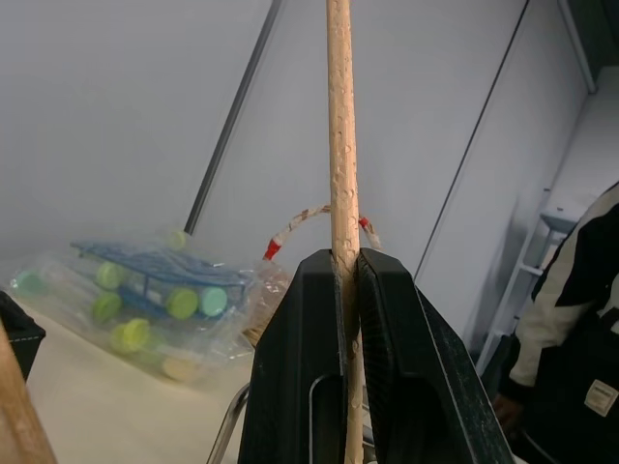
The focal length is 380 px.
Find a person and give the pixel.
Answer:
(580, 319)

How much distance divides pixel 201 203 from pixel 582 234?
32.79 inches

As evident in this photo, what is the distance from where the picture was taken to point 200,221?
36.95 inches

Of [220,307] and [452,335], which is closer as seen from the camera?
[452,335]

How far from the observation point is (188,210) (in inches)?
34.68

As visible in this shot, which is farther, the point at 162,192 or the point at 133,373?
the point at 162,192

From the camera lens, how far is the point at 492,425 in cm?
5.7

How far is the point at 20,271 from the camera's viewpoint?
0.439m

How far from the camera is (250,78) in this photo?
35.48 inches

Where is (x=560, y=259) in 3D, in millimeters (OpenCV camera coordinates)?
(527, 55, 791)

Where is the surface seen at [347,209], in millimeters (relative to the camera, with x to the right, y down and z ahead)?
(10, -6, 94)

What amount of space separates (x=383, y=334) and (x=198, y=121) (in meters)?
0.853

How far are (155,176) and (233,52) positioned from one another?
326 mm

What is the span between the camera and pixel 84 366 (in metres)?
0.381

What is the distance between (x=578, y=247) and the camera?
767 millimetres

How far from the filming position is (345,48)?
103 millimetres

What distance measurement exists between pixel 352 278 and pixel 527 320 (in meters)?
0.854

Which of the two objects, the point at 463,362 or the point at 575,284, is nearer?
the point at 463,362

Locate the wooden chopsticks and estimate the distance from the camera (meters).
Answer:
[338,116], 0.100 meters
